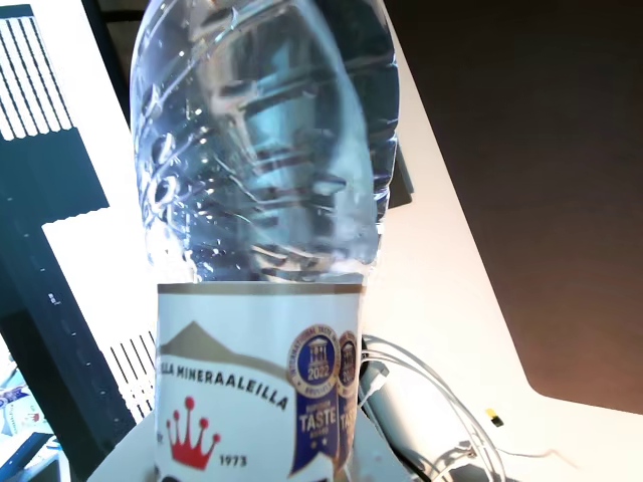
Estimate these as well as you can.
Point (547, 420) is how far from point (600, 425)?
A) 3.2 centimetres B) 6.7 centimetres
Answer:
A
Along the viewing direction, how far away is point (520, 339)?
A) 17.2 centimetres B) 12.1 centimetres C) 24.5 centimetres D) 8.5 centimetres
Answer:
C
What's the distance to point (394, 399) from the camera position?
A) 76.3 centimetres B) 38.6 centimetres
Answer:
B
